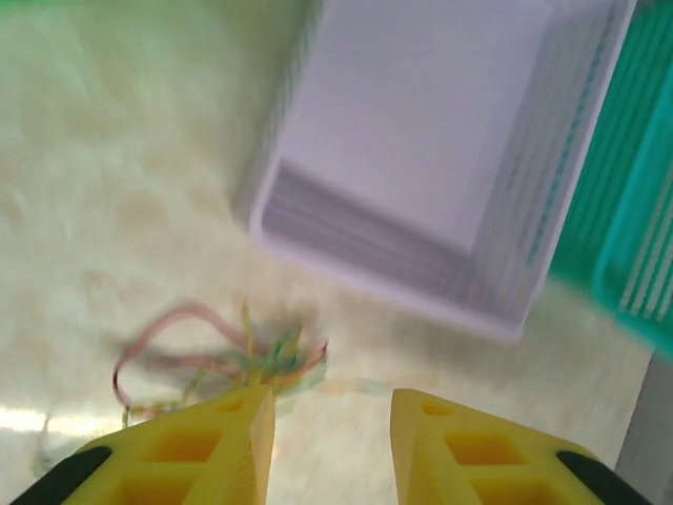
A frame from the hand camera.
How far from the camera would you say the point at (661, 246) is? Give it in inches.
Seen from the camera, the point at (661, 246) lies at a depth of 20.4 in.
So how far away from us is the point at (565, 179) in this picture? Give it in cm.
From where the picture was taken, the point at (565, 179) is about 35.2 cm away.
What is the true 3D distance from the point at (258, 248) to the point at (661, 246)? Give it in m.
Measured point to point, the point at (258, 248) and the point at (661, 246) are 0.519 m apart.
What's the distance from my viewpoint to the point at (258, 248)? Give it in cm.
From where the picture was taken, the point at (258, 248) is about 31.0 cm away.
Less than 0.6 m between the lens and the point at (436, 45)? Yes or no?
Yes
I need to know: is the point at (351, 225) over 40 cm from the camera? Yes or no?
No
